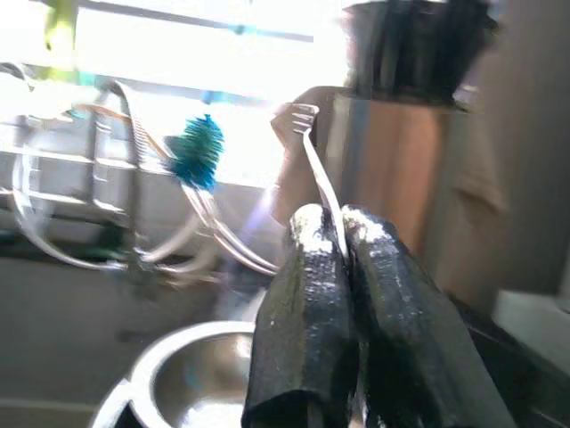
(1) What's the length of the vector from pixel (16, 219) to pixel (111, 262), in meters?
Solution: Straight line: 0.156m.
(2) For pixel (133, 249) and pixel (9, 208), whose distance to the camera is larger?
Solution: Pixel (9, 208) is the more distant one.
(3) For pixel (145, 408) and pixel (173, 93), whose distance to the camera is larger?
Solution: pixel (173, 93)
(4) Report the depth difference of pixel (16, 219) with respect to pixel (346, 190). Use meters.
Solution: Around 0.173m deeper.
